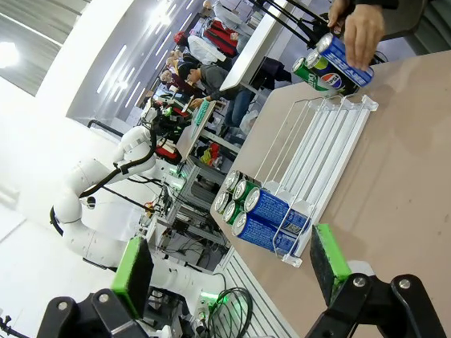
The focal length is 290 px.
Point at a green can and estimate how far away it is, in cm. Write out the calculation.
Position in the image: (300, 69)
Opposite edges: (295, 61), (324, 91)
Span in pixels = √((324 − 295)² + (91 − 61)²) = 42 px
Actual span ≈ 10.6 cm
Distance from the camera = focal length × actual span / span in pixels = 290 × 10.6 / 42 = 73.2 cm
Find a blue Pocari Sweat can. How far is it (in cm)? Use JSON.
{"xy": [259, 233], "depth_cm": 54.0}
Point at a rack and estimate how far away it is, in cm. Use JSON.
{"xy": [307, 167], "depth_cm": 69.8}
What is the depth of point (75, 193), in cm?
95.1
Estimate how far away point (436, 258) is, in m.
0.31
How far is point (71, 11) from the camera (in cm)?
340.1
